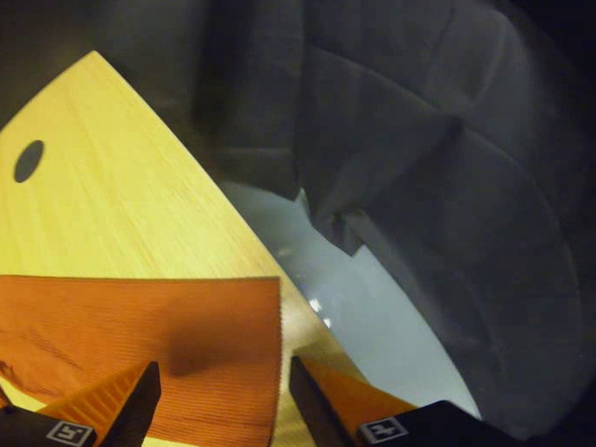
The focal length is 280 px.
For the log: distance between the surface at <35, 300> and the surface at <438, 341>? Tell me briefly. 105.5cm
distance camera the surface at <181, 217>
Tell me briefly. Looks like 15.9cm.
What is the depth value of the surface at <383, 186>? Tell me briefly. I'd say 57.7cm.
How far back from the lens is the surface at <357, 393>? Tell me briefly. Its depth is about 9.4cm.
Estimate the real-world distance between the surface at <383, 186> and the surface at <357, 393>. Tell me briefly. I get 53.5cm.
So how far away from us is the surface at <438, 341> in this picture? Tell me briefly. Looks like 80.5cm.
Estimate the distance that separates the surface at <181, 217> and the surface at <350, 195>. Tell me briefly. Close to 54.1cm.
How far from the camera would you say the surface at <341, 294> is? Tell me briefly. Depth: 87.1cm.
